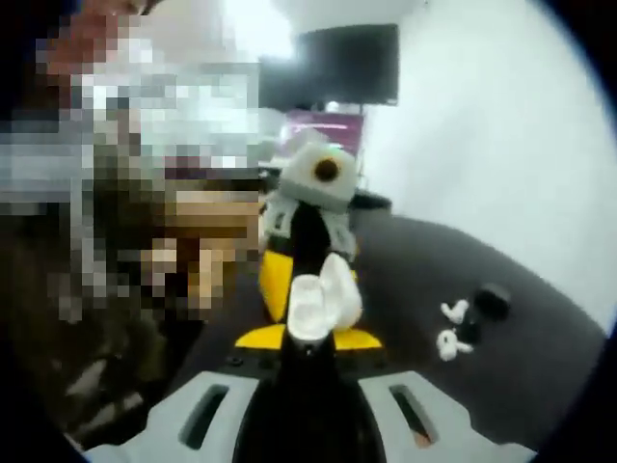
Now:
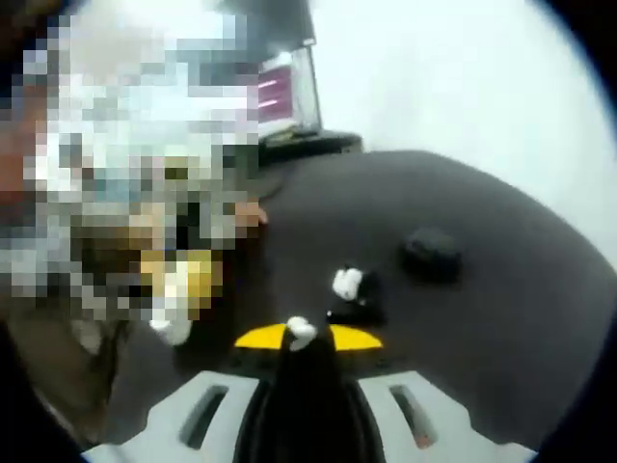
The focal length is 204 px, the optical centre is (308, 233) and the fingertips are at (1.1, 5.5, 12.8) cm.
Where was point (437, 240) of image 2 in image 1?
[501, 293]
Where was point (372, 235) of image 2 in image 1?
[450, 283]
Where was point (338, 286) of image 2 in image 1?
[449, 312]
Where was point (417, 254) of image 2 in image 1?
[492, 299]
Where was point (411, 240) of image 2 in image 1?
[484, 289]
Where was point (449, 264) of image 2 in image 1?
[505, 309]
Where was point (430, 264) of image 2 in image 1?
[497, 307]
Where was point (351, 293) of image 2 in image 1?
[462, 318]
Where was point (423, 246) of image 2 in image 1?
[494, 295]
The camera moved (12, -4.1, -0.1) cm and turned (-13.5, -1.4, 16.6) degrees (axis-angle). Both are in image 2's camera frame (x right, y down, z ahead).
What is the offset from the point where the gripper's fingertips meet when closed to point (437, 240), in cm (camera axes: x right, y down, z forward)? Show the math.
Same point in image 1: (501, 293)
Lens distortion: too large to triangulate
Estimated depth ≈ 15.0 cm
Right of the camera ≈ 11.0 cm
Down from the camera ≈ 0.6 cm
Offset = (right, down, depth) - fingertips = (11.0, 0.6, 15.0) - (1.1, 5.5, 12.8) = (9.9, -4.9, 2.2) cm
Between the fingers? no
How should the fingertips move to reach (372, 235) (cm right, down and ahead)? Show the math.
Same point in image 1: (450, 283)
Lens distortion: too large to triangulate
Estimated depth ≈ 20.9 cm
Right of the camera ≈ 6.8 cm
Down from the camera ≈ 0.3 cm
Offset = (right, down, depth) - fingertips = (6.8, 0.3, 20.9) - (1.1, 5.5, 12.8) = (5.7, -5.2, 8.1) cm
Between the fingers? no
